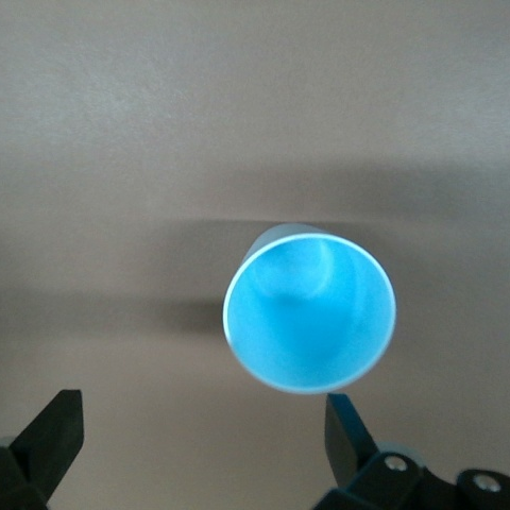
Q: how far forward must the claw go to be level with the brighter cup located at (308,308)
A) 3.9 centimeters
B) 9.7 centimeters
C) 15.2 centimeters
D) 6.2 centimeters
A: B
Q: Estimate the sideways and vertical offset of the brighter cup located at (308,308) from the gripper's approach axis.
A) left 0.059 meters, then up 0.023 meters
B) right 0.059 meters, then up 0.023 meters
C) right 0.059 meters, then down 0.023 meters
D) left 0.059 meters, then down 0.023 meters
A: B
